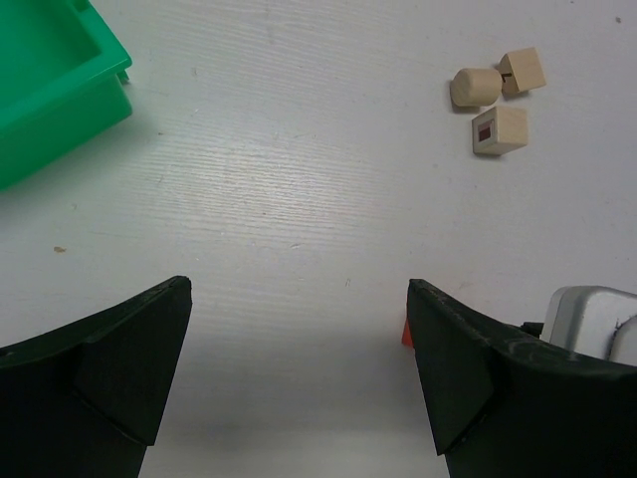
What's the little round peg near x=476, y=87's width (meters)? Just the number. 0.039
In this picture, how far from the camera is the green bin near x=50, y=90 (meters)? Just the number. 0.186
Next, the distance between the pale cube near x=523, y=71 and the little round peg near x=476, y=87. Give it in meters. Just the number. 0.058
